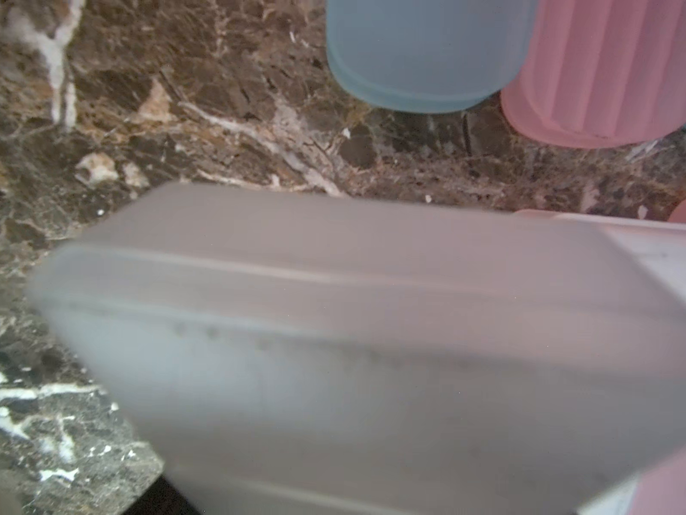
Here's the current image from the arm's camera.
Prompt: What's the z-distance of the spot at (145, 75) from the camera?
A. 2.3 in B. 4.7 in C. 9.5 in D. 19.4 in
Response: B. 4.7 in

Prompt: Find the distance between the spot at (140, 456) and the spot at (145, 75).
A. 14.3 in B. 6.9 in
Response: B. 6.9 in

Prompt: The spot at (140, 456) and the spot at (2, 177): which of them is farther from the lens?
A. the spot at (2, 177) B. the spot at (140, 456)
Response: B. the spot at (140, 456)

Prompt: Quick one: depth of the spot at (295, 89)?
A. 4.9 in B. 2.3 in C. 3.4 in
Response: A. 4.9 in

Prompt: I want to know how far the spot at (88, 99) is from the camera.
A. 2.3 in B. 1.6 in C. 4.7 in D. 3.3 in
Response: C. 4.7 in

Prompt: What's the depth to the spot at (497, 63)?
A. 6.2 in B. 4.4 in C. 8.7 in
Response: B. 4.4 in

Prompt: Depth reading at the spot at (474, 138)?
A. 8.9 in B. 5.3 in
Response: B. 5.3 in

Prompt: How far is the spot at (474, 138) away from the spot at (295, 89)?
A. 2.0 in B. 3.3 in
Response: B. 3.3 in

